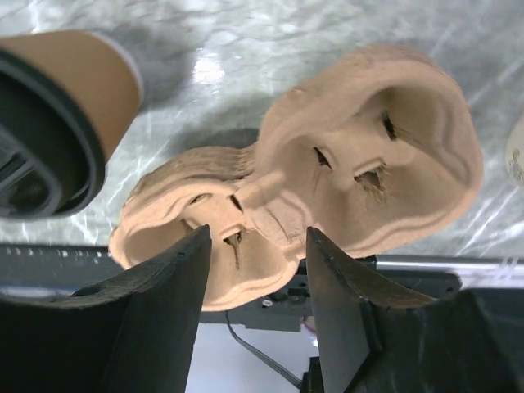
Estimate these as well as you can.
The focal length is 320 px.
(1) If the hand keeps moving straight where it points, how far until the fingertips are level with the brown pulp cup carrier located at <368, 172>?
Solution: 64 millimetres
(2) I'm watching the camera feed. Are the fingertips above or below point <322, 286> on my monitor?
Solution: above
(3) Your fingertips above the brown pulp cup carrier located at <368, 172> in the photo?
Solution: no
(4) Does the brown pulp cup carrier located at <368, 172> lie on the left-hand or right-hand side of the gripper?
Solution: right
